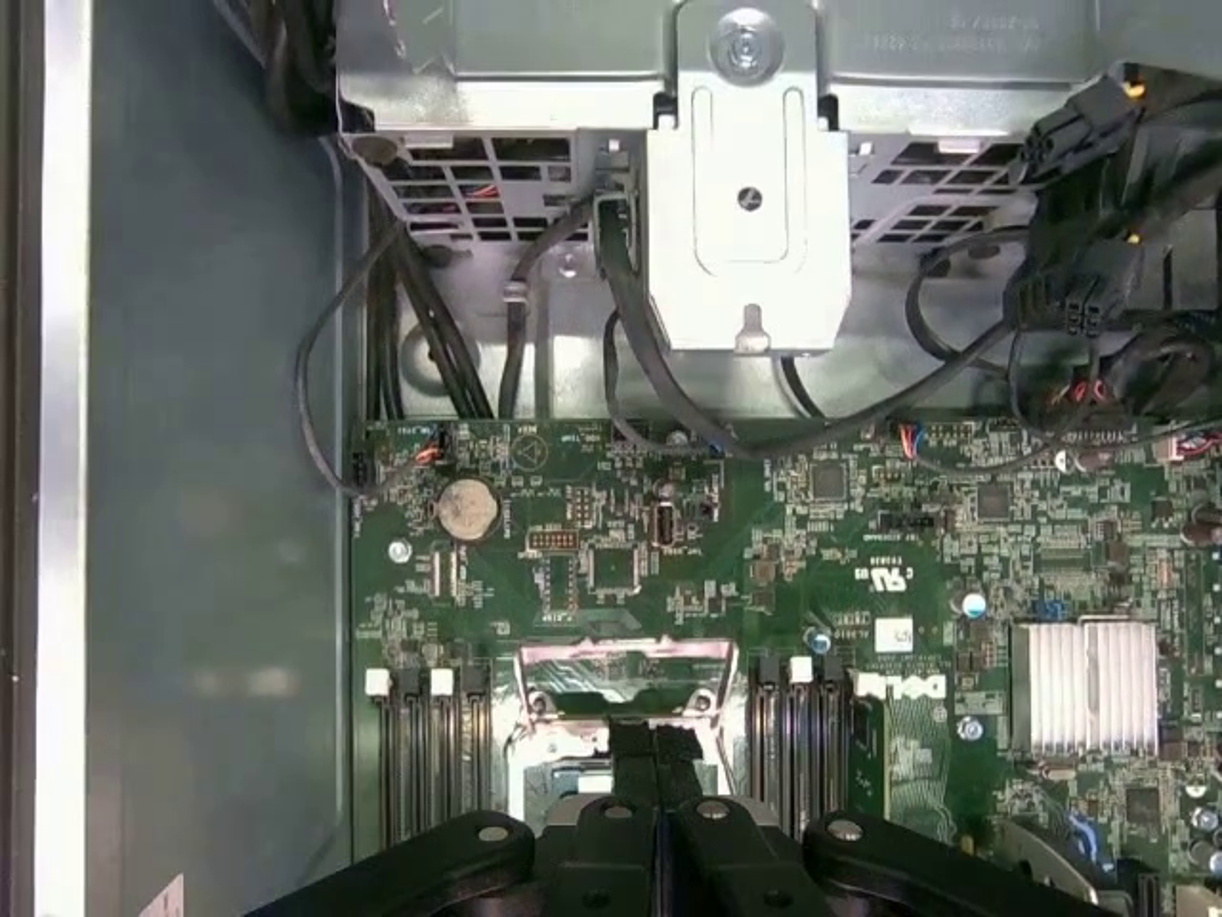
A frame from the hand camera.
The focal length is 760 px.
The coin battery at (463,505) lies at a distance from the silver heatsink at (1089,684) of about 8.7 inches.
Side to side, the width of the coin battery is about 0.8 inches.
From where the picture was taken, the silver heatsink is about 10.0 inches away.
